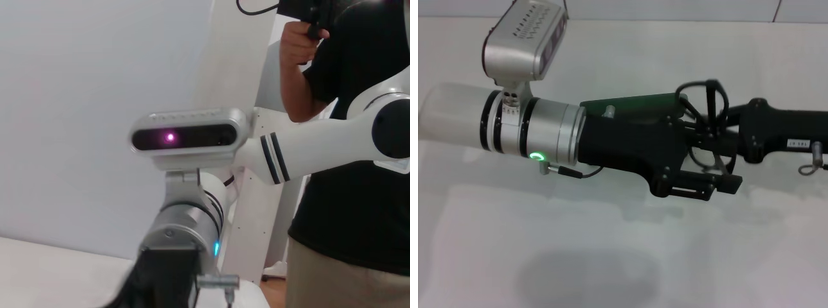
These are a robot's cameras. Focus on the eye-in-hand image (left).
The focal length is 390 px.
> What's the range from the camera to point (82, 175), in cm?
67.8 cm
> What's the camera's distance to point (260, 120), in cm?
131.2 cm
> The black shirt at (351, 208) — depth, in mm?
707 mm
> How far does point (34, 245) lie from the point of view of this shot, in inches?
27.1 in
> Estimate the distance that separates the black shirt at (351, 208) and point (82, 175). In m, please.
0.480 m
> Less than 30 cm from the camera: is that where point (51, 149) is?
no
